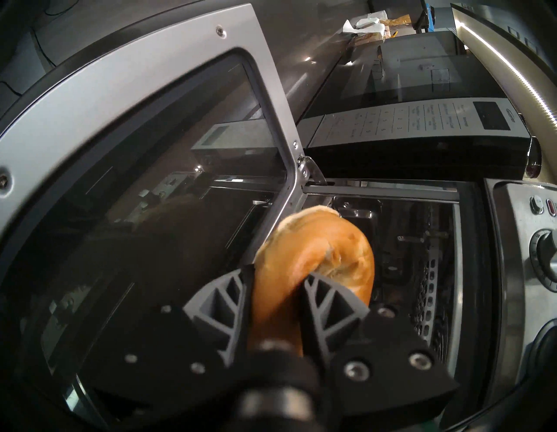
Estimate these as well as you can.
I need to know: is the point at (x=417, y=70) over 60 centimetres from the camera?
No

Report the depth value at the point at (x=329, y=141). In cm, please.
25.8 centimetres

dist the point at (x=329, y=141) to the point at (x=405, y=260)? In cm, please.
16.5 centimetres

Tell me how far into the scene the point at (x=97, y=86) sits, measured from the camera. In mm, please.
74 millimetres

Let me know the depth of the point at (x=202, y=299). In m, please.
0.085 metres

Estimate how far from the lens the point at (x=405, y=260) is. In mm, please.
217 millimetres

